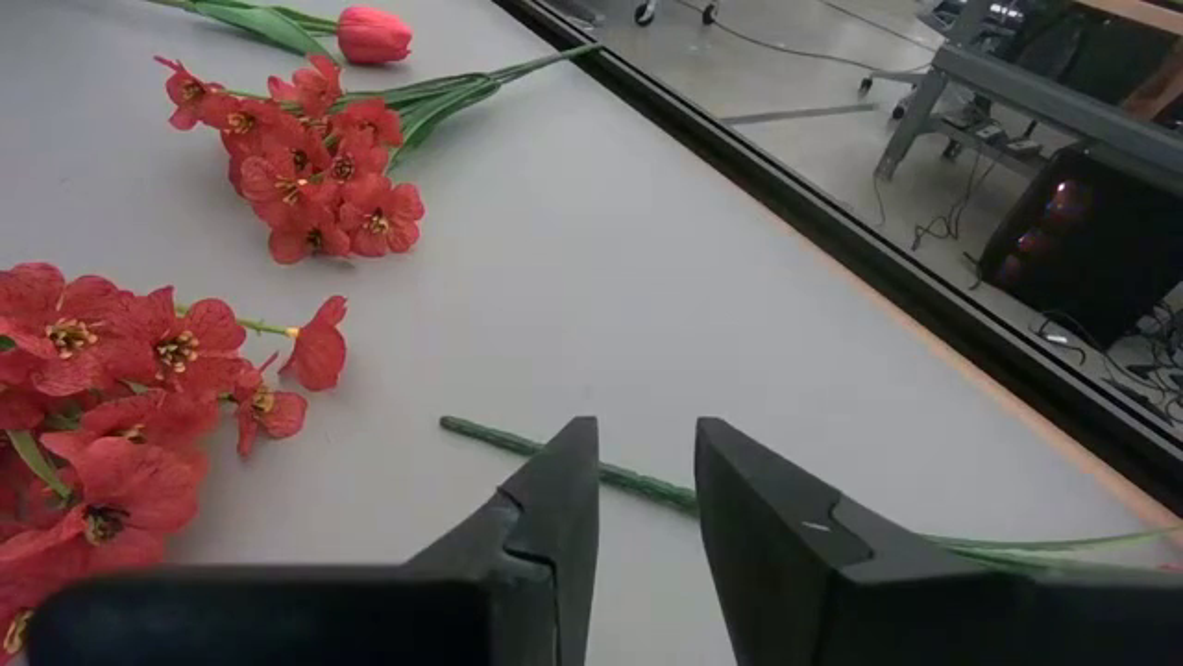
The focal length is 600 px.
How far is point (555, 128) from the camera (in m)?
0.373
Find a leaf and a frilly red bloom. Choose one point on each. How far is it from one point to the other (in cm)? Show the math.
Leaf: at (26, 446), depth: about 13.3 cm
Frilly red bloom: at (318, 352), depth: about 19.3 cm
Gap across the image: about 4.3 cm
Depth gap = 19.3 - 13.3 = 6.0 cm
Total distance = sqrt(gap across the image^2 + depth gap^2) = sqrt(4.3^2 + 6.0^2) = 7.4 cm
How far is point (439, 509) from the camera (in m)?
0.175
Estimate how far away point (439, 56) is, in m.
0.426
